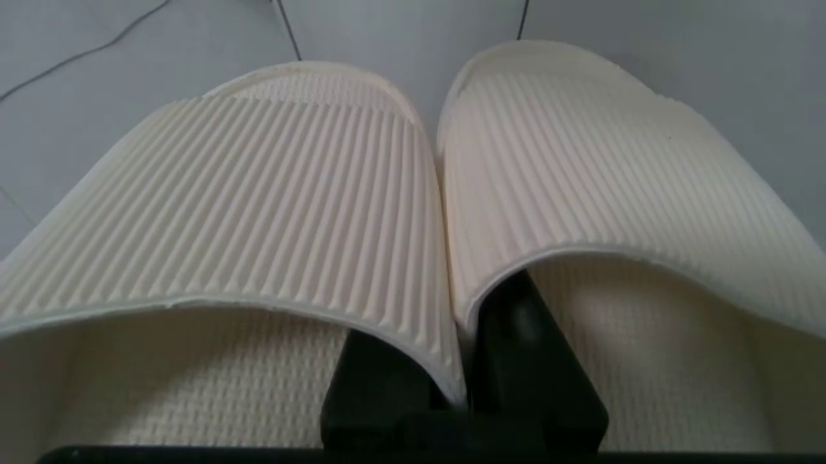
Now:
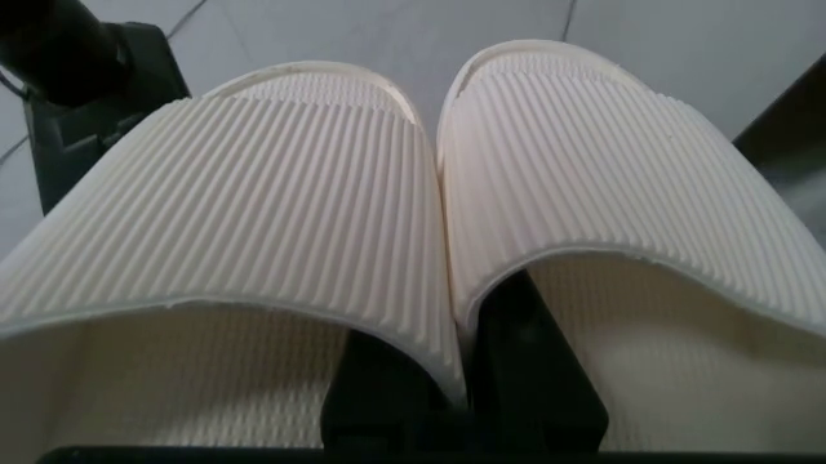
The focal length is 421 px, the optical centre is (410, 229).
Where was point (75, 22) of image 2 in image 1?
out of view
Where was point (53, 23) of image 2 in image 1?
out of view
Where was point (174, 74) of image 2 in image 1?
out of view
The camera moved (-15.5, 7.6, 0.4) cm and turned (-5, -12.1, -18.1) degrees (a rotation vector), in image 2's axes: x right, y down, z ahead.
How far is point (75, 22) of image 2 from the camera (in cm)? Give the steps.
In image 1: out of view, so can't triangulate
Depth ≈ 26.9 cm
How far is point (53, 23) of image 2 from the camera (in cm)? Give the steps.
In image 1: out of view, so can't triangulate
Depth ≈ 26.2 cm
